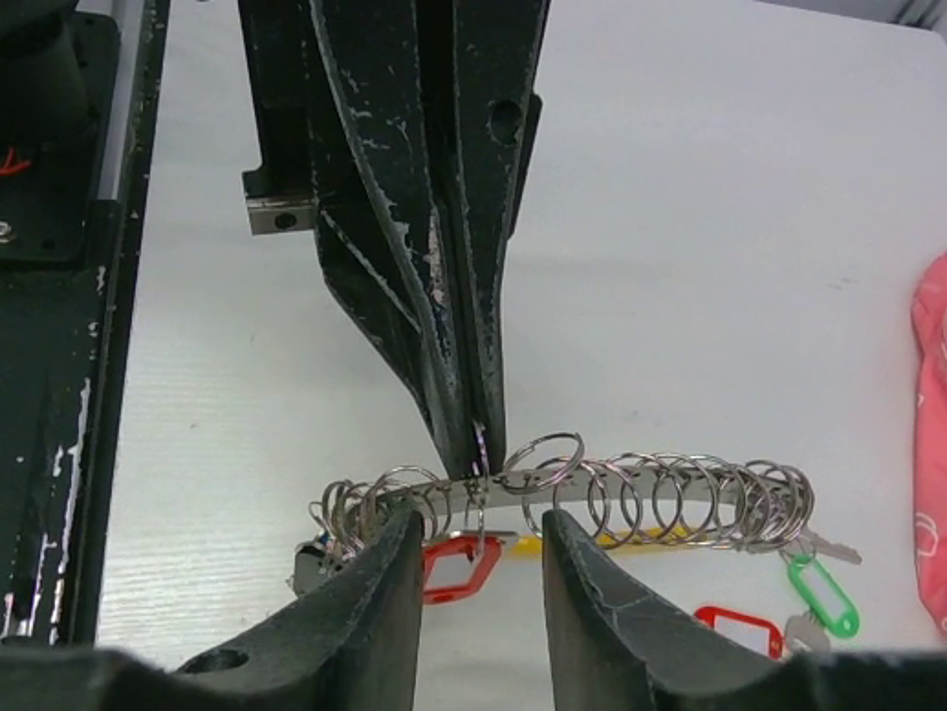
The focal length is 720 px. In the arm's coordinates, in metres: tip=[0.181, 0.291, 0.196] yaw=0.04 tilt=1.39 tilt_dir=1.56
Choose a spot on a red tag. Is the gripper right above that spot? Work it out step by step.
Red tag: pixel (755, 633)
Spot straight below the gripper: (385, 681)
Error right in the image ≈ 0.181 m
Error up in the image ≈ 0.029 m
Image right, in the arm's axes = (cos(yaw), sin(yaw)) = (cos(0.04), sin(0.04)) = (0.999, 0.040)
Image up, in the arm's axes = (-sin(yaw), cos(yaw)) = (-0.040, 0.999)
Move = error right × image right + error up × image up = 0.181 × (0.999, 0.040) + 0.029 × (-0.040, 0.999) = (0.180, 0.036) m
New position = tip + move = (0.181, 0.291) + (0.180, 0.036) = (0.361, 0.327) m
Distance to move = √(0.180² + 0.036²) = 0.184 m
Lined up (within 0.02 m)? 0.184 ≥ 0.02, so no
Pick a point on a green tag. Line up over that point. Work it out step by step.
Green tag: pixel (819, 587)
Spot straight below the gripper: (385, 681)
Error right in the image ≈ 0.223 m
Error up in the image ≈ 0.054 m
Image right, in the arm's axes = (cos(yaw), sin(yaw)) = (cos(0.04), sin(0.04)) = (0.999, 0.040)
Image up, in the arm's axes = (-sin(yaw), cos(yaw)) = (-0.040, 0.999)
Move = error right × image right + error up × image up = 0.223 × (0.999, 0.040) + 0.054 × (-0.040, 0.999) = (0.221, 0.063) m
New position = tip + move = (0.181, 0.291) + (0.221, 0.063) = (0.402, 0.354) m
Distance to move = √(0.221² + 0.063²) = 0.230 m
Lined up before moving (within 0.02 m)? 0.230 ≥ 0.02, so no
